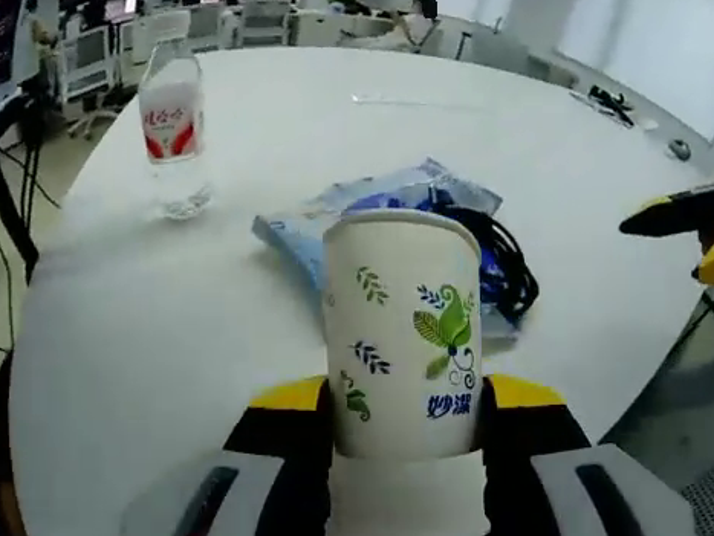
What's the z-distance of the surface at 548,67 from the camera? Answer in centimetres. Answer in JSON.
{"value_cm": 174.2}
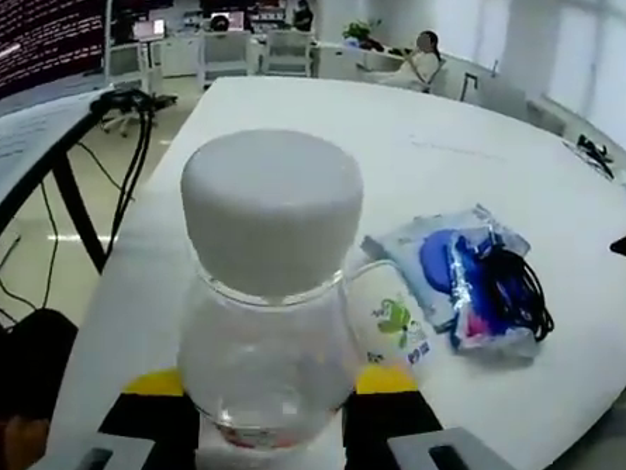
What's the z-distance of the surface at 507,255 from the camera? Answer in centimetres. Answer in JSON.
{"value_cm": 27.4}
